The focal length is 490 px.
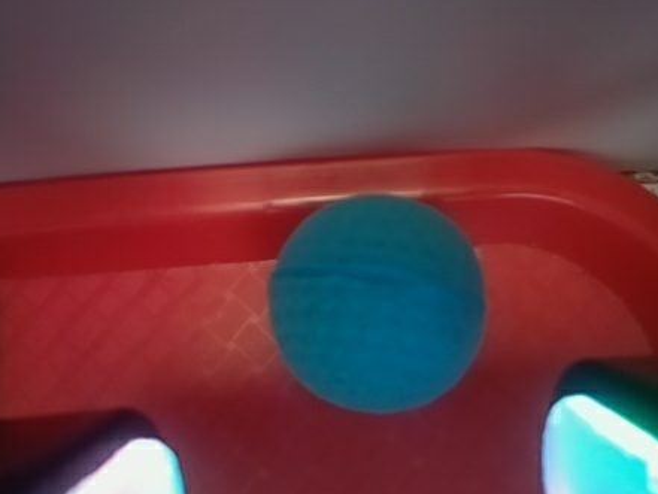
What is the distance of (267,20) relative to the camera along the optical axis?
62mm

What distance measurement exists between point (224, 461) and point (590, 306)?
0.092 meters

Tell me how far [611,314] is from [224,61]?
102mm

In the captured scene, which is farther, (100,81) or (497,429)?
(497,429)

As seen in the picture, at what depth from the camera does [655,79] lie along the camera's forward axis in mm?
77

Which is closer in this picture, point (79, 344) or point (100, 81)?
point (100, 81)

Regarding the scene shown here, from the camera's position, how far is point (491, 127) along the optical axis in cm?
9.3

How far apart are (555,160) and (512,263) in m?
0.026

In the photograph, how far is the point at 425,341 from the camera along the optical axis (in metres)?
0.076

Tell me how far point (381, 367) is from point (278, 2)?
0.173 ft

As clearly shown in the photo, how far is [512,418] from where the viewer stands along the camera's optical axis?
0.109 meters

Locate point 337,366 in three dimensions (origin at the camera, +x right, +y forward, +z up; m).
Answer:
(0.001, 0.078, -0.019)

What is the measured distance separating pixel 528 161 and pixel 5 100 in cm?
9.5

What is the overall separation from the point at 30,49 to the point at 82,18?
0.036ft

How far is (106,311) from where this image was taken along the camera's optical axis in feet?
0.376

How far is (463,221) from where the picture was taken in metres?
0.108

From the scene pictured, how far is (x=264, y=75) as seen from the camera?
0.241ft

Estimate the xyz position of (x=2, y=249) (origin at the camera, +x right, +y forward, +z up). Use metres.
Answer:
(-0.071, 0.107, -0.001)

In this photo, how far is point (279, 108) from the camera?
8.3 cm

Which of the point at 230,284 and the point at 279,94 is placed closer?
the point at 279,94

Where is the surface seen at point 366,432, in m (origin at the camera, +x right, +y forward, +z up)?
(0.008, 0.109, -0.042)
